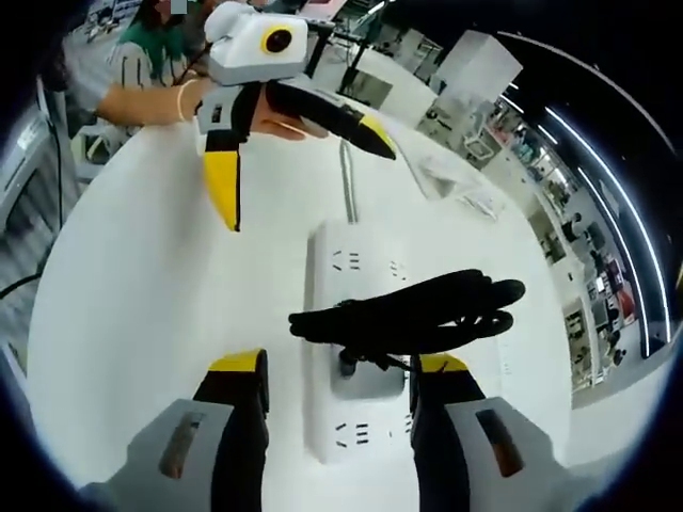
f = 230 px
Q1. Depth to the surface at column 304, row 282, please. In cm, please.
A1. 19.7 cm

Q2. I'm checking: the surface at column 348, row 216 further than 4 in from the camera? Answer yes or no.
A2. yes

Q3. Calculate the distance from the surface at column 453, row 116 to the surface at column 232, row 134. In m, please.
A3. 4.169 m

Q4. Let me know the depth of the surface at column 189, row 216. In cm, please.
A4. 18.2 cm

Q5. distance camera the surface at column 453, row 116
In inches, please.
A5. 117.0 in

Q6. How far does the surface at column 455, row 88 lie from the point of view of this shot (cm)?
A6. 284.2 cm

